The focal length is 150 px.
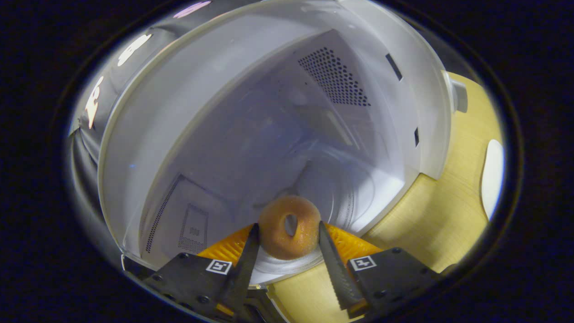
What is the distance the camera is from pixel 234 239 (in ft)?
0.305

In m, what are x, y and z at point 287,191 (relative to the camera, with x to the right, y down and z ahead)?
(0.002, 0.054, 0.230)

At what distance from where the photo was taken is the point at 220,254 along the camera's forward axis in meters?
0.068

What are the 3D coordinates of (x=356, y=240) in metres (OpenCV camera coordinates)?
(0.055, 0.069, 0.088)

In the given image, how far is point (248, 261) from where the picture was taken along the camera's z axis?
0.075 m

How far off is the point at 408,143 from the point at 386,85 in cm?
6.6

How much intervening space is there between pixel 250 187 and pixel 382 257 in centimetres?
26.4

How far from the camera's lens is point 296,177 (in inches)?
9.41

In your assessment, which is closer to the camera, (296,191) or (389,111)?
(389,111)

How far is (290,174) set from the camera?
251 millimetres

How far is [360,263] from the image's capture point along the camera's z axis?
0.172ft

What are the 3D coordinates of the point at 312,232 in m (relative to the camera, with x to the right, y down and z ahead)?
(0.024, 0.073, 0.117)

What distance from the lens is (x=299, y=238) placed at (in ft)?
0.366

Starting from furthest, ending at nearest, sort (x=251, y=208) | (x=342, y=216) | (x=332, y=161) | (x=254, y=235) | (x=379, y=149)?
(x=251, y=208) → (x=332, y=161) → (x=342, y=216) → (x=379, y=149) → (x=254, y=235)

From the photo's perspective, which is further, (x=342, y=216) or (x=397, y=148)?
(x=342, y=216)

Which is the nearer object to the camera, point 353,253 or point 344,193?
point 353,253

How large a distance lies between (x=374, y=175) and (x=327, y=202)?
0.236 ft

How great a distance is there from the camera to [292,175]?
0.246m

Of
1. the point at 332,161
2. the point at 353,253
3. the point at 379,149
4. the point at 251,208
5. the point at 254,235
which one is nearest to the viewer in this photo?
the point at 353,253

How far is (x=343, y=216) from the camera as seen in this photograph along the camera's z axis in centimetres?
15.0

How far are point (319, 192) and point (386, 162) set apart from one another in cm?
10.2

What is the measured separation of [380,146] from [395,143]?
0.067 feet

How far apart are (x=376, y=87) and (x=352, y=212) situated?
0.480 ft
